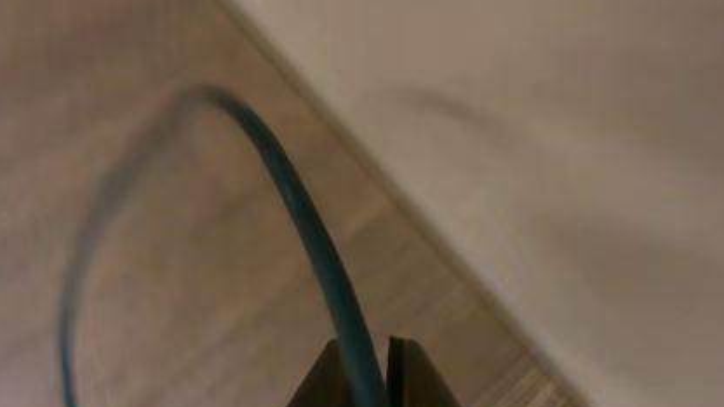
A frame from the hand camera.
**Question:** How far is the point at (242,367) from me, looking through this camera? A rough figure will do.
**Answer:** 10 inches.

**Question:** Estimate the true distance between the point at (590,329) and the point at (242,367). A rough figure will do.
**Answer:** 6 inches.

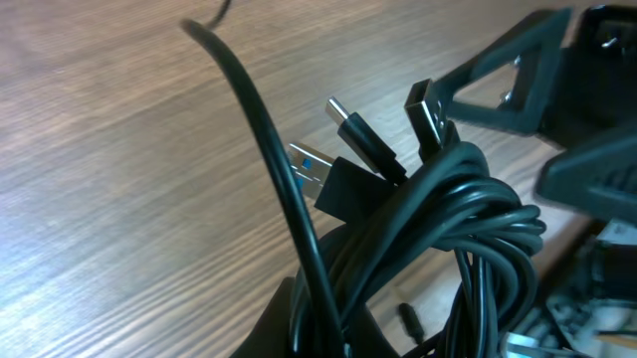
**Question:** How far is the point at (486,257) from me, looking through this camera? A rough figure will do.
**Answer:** 4 inches.

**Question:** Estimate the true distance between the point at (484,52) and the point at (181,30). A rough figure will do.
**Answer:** 9 inches.

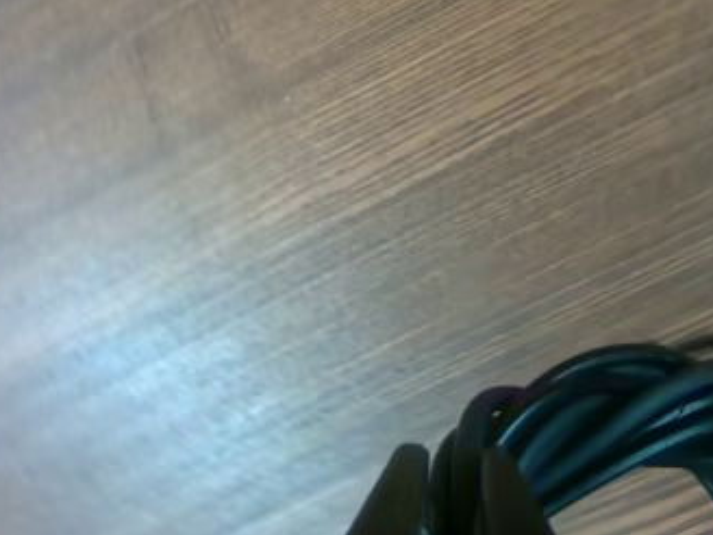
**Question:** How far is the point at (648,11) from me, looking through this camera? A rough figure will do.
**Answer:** 9 inches.

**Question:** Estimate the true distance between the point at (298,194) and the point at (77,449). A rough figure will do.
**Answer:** 5 inches.

